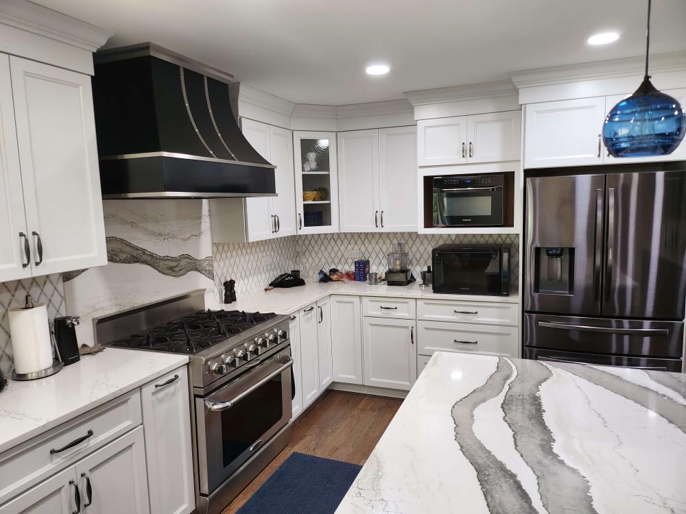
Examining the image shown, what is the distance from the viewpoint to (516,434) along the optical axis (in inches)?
54.7

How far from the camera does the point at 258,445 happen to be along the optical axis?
2.74 metres

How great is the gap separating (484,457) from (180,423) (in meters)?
1.53

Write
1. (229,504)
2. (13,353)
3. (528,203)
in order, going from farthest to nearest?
(528,203) → (229,504) → (13,353)

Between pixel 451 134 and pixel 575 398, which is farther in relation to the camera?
pixel 451 134

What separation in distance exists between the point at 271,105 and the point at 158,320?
5.76 ft

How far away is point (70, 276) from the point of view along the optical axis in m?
2.32

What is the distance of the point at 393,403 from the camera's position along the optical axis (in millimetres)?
3787

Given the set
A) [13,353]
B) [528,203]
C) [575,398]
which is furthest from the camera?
[528,203]

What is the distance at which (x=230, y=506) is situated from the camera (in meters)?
2.55

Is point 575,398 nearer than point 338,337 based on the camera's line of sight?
Yes

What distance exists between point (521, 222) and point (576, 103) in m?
0.84

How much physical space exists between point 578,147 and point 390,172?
57.4 inches

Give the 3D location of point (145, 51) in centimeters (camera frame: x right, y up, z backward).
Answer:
(-97, 101, -229)

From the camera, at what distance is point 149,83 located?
2.30 m

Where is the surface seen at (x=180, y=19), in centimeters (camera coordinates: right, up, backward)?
(-72, 106, -206)

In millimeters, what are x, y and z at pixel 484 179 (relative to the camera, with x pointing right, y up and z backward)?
(1069, 582, -3500)

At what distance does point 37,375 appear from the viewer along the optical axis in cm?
198

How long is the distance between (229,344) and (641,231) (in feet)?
8.37

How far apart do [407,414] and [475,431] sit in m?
0.23

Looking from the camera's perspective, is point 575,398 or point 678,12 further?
point 678,12

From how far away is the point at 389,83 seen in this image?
3273 millimetres

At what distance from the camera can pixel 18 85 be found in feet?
5.98
